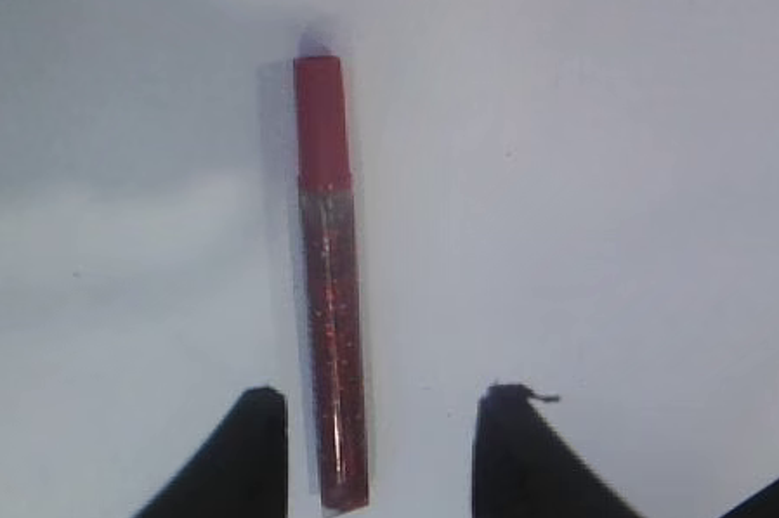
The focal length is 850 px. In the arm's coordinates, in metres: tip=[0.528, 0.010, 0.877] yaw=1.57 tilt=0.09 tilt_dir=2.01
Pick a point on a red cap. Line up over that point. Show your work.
Red cap: at (320, 90)
Where the gripper would land: (344, 212)
Error right in the image: about -0.006 m
Error up in the image: about 0.031 m
Image right, in the arm's axes = (cos(yaw), sin(yaw)) = (cos(1.57), sin(1.57)) = (0.001, 1.000)
Image up, in the arm's axes = (-sin(yaw), cos(yaw)) = (-1.000, 0.001)
Move = error right * image right + error up * image up = -0.006 * (0.001, 1.000) + 0.031 * (-1.000, 0.001) = (-0.031, -0.006) m
Goal = tip + move = (0.528, 0.010) + (-0.031, -0.006) = (0.497, 0.004) m
Distance to move = sqrt((-0.031)^2 + (-0.006)^2) = 0.032 m
Lined up before the move (within 0.02 m)? 0.032 >= 0.02, so no
